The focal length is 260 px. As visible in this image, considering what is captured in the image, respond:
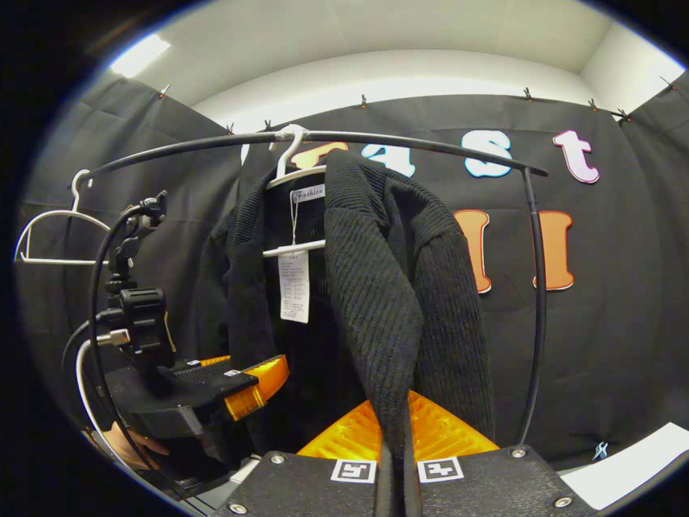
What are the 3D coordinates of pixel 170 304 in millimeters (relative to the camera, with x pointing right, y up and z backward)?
(-715, -190, -853)

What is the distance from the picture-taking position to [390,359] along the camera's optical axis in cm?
11.7

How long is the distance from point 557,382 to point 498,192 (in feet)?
2.817

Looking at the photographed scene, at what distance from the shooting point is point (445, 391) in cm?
15.1

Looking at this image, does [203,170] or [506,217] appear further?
[203,170]

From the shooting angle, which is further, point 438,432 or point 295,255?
point 295,255

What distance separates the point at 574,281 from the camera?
24.81 inches

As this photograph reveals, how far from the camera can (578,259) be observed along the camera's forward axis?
2.052 feet

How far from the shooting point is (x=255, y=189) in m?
0.318

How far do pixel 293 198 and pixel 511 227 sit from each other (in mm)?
749

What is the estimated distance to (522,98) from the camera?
0.720 m

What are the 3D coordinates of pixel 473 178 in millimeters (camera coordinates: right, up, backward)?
(444, 331, -796)

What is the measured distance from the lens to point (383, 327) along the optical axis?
12.8cm

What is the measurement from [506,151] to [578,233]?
438 millimetres

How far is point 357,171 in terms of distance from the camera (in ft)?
0.724

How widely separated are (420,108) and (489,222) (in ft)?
2.124

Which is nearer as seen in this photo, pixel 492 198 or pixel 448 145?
pixel 448 145

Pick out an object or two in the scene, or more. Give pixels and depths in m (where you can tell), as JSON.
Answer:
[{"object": "black rail", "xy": [436, 145], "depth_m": 0.348}, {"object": "empty hanger", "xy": [58, 237]}, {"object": "black jacket", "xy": [389, 297], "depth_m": 0.139}]
